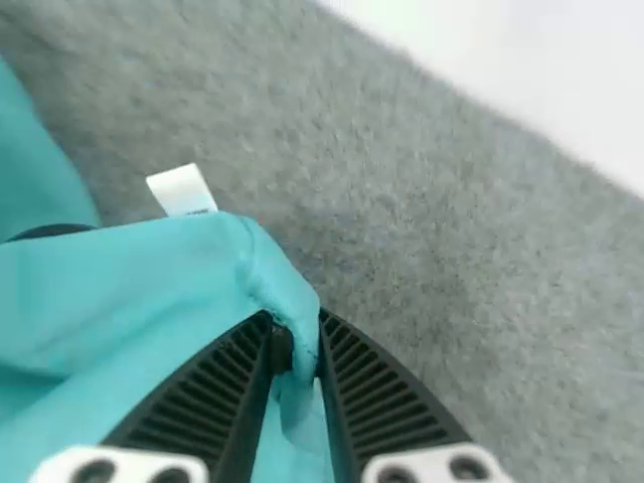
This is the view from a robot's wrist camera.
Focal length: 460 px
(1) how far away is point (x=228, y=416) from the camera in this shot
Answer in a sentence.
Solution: In camera coordinates, point (x=228, y=416) has a depth of 91 mm.
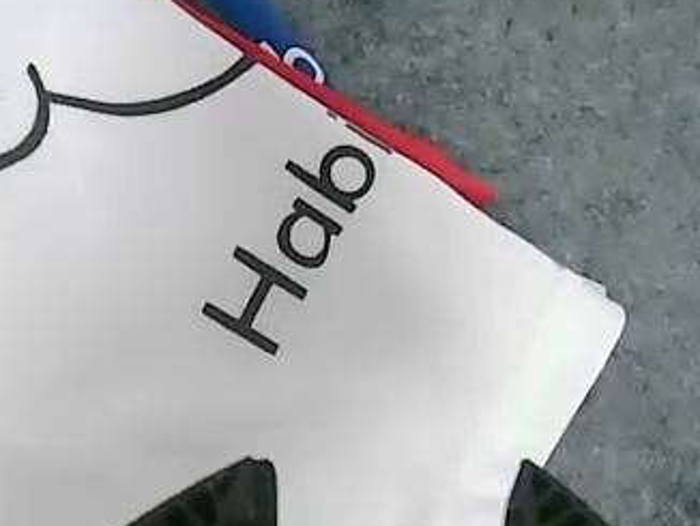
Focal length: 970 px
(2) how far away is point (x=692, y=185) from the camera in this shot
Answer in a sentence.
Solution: In camera coordinates, point (x=692, y=185) has a depth of 342 mm.
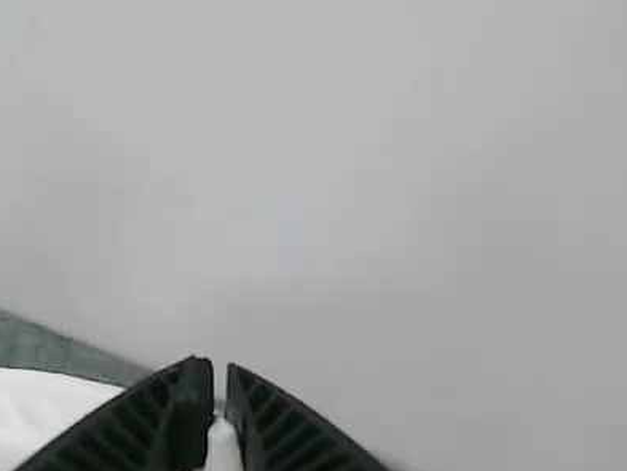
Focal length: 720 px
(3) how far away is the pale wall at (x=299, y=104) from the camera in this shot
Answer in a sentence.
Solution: In camera coordinates, the pale wall at (x=299, y=104) has a depth of 352 mm.
